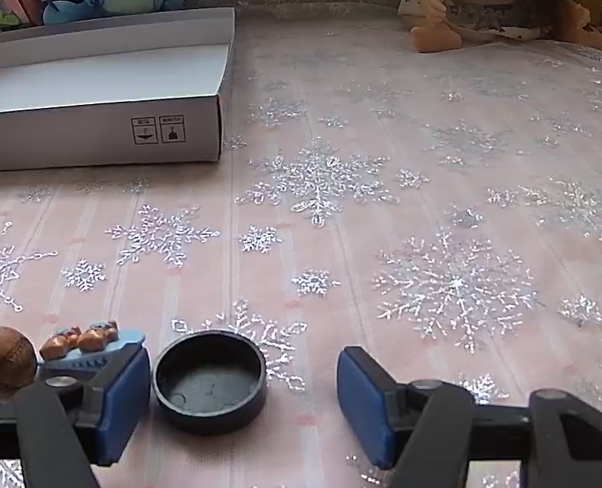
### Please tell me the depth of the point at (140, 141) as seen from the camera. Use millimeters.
273 millimeters.

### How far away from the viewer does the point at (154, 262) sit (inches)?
8.6 inches.

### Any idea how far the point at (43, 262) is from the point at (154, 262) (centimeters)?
4.8 centimeters.

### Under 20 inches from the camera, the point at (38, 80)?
Yes.

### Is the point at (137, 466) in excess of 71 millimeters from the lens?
Yes.

